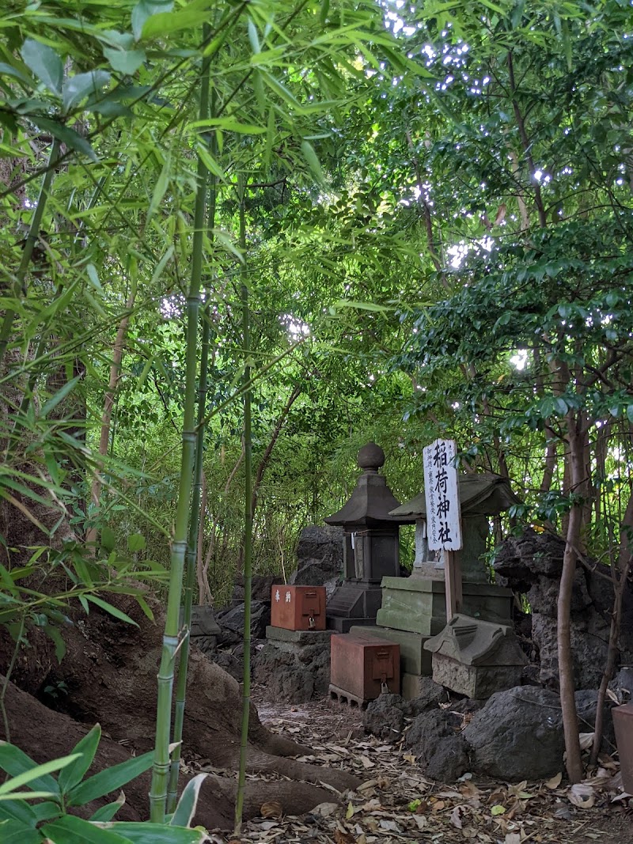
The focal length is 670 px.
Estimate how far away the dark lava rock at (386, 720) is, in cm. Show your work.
Edge pixels: (383, 693), (383, 740)
True size: about 27.0 cm
Size in the image = 740 - 693 = 47 px
Depth = focal length * true size / size in the image = 670 * 27.0 / 47 = 384.9 cm
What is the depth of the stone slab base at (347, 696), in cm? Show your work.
Edge pixels: (328, 690), (364, 708)
True size: about 28.0 cm
Size in the image = sqrt((364 - 328)^2 + (708 - 690)^2) = 40 px
Depth = focal length * true size / size in the image = 670 * 28.0 / 40 = 469.0 cm
